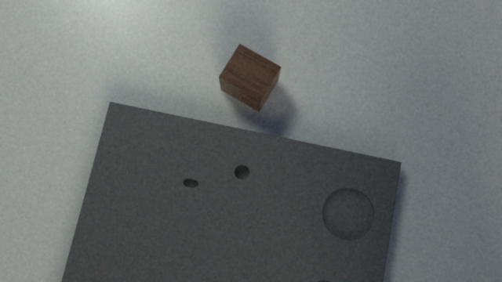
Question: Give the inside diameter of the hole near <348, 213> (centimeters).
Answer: 3.0

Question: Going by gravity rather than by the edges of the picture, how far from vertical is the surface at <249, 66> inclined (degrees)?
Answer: 90

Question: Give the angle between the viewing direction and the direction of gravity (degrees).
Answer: 10

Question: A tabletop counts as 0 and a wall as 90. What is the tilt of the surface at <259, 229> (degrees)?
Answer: 0

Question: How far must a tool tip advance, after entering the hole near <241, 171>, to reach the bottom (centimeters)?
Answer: 0.5

